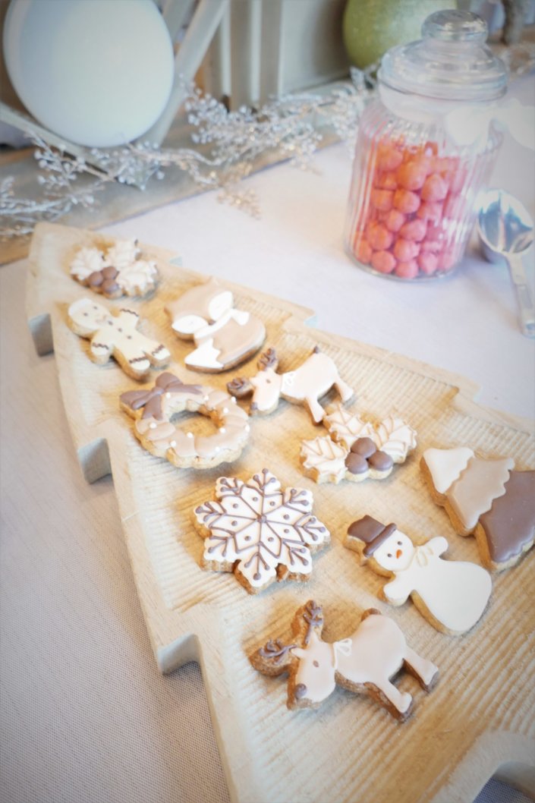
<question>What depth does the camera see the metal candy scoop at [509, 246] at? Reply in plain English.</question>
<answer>In this image, the depth of the metal candy scoop at [509, 246] is roughly 65.0 cm.</answer>
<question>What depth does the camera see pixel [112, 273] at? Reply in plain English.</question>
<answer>In this image, the depth of pixel [112, 273] is roughly 59.6 cm.</answer>
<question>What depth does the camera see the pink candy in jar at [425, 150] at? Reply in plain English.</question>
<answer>In this image, the depth of the pink candy in jar at [425, 150] is roughly 59.2 cm.</answer>
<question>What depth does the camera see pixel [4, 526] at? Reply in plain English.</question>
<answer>In this image, the depth of pixel [4, 526] is roughly 50.7 cm.</answer>
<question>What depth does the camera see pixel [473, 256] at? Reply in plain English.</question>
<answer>In this image, the depth of pixel [473, 256] is roughly 68.8 cm.</answer>
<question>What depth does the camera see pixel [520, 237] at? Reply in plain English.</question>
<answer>In this image, the depth of pixel [520, 237] is roughly 64.4 cm.</answer>
